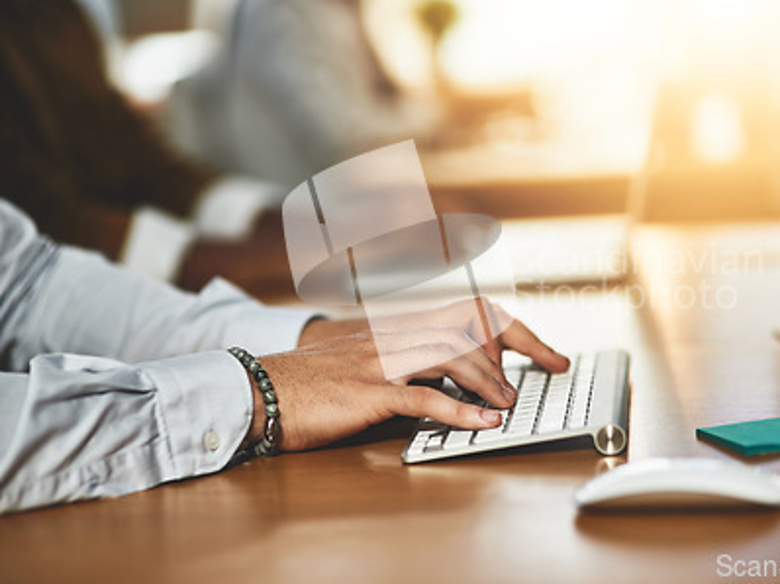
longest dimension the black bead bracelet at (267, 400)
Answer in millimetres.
68 mm.
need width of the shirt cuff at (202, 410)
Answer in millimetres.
71 mm.
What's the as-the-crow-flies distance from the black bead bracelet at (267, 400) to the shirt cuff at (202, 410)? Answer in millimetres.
39 mm.
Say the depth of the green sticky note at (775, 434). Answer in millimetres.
978 mm.
